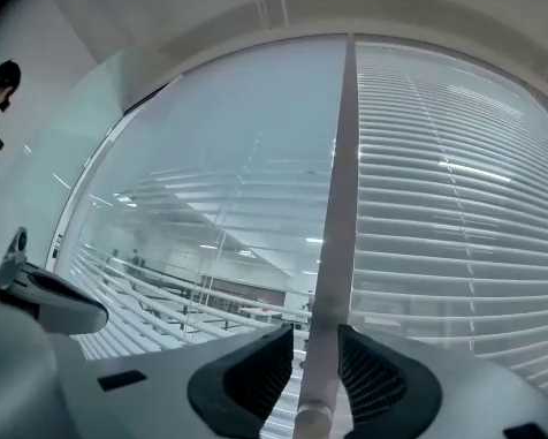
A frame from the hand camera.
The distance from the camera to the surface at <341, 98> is 0.260 metres.
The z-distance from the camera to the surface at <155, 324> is 0.201 metres.
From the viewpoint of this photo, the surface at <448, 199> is 0.130 metres away.
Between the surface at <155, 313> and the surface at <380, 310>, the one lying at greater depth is the surface at <155, 313>.
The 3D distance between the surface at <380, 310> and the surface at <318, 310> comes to 0.053 metres.
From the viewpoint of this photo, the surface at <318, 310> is 0.126 metres away.
